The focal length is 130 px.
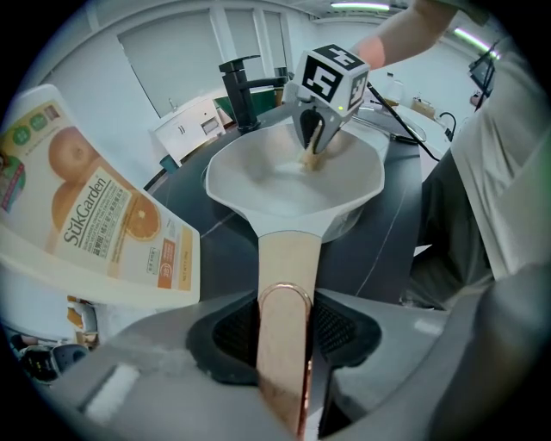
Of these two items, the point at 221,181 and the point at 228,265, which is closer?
the point at 228,265

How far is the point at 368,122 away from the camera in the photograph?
279mm

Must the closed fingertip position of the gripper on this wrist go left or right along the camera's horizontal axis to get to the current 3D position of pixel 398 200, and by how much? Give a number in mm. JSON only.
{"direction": "right", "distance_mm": 181}

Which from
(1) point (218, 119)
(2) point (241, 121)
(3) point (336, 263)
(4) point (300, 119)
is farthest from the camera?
(1) point (218, 119)

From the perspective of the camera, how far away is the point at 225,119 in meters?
2.083

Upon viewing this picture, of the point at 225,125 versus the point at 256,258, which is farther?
the point at 225,125

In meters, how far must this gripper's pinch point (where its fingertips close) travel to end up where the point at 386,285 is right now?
0.118

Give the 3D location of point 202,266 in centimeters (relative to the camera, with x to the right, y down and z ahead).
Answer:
(-9.8, 5.4, 14.9)

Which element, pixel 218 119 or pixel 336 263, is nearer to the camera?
pixel 336 263

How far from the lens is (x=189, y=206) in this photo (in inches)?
8.04

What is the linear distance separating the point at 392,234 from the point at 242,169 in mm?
278

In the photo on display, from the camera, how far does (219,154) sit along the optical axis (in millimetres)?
231

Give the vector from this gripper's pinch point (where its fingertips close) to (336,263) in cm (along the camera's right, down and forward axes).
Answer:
(5.7, -0.9, 2.9)

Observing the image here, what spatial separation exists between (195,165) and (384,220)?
1.284ft

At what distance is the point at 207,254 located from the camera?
15.6 cm

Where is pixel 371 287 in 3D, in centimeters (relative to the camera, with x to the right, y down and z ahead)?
(10.3, 7.0, 11.9)

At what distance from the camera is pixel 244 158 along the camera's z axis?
0.250 m

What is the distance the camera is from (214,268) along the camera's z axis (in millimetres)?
146

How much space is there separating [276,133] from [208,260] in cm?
28.6

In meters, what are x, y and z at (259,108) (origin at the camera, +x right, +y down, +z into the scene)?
(-0.356, -2.119, 1.902)

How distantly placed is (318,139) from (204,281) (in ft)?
0.957

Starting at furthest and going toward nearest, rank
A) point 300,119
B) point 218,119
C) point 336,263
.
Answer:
point 218,119, point 300,119, point 336,263

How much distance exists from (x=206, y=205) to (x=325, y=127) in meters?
0.239

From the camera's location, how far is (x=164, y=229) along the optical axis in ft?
0.342

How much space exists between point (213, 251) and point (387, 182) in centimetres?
29.6

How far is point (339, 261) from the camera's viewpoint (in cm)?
13.9
